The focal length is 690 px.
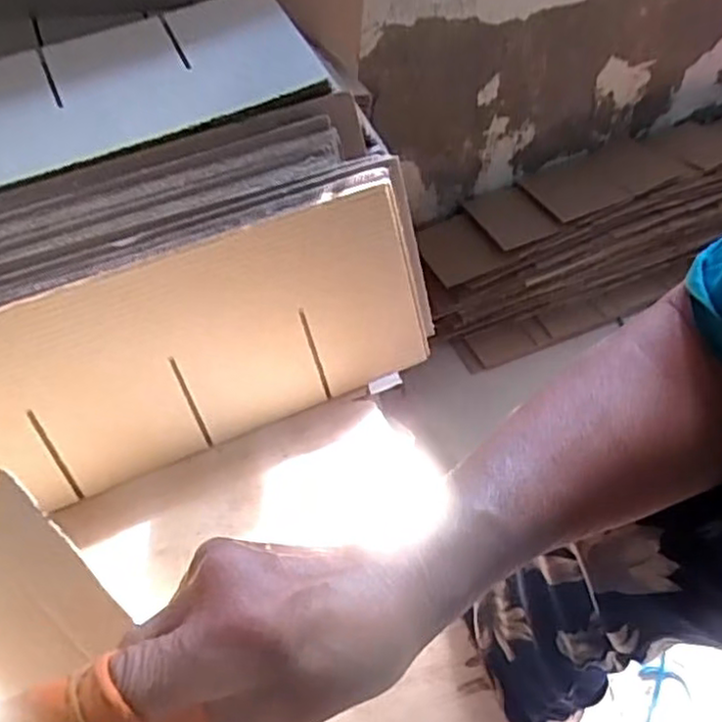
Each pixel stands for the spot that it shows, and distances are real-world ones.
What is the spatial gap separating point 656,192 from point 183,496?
78.0 centimetres

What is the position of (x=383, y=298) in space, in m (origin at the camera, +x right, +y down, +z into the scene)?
(0.019, -0.042, 0.508)

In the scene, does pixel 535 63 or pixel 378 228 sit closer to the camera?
pixel 378 228

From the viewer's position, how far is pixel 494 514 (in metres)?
0.264

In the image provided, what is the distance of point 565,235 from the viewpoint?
933 mm

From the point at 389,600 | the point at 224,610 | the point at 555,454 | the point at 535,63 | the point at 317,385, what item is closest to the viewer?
the point at 224,610

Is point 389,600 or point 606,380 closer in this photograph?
point 389,600

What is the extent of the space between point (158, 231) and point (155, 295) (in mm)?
41

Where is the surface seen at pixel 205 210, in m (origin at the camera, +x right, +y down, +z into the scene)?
(-0.096, -0.093, 0.465)

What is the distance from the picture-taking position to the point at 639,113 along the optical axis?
1037 mm

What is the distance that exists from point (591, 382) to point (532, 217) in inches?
31.12

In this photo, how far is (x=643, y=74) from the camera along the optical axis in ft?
3.244

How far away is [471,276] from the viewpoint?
0.922 meters

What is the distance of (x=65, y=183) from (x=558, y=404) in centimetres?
35.4

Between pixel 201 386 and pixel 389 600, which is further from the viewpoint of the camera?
pixel 201 386

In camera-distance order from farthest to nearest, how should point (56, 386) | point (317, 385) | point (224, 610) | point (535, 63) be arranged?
point (535, 63)
point (317, 385)
point (56, 386)
point (224, 610)

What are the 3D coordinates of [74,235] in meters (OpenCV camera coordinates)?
(-0.175, -0.075, 0.458)

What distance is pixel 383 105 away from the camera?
2.780ft

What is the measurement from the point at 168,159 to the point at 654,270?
2.514 ft

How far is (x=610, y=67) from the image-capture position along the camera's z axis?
0.966 meters

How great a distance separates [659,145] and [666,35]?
181 mm

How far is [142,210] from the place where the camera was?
1.542 ft

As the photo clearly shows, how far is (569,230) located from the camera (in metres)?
0.930
